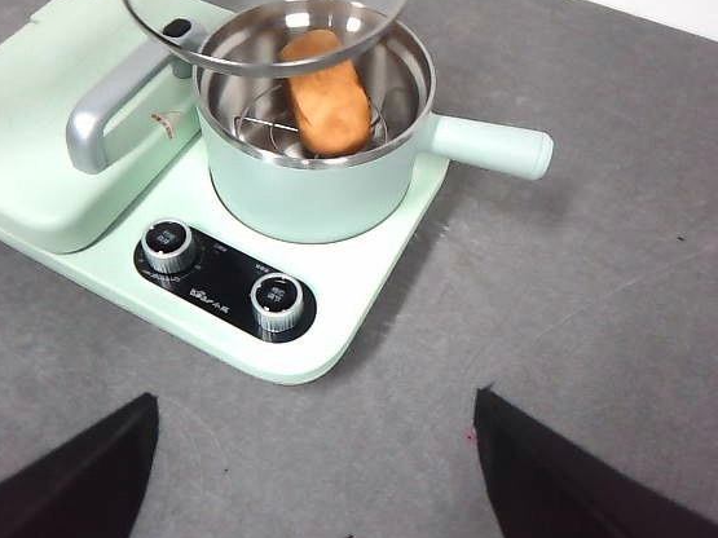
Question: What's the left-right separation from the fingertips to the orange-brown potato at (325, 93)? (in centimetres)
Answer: right 0.7 cm

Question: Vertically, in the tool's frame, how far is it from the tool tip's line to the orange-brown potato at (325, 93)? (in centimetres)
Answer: up 4.3 cm

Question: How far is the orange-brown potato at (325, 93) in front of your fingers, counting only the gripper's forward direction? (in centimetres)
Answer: ~28.2 cm

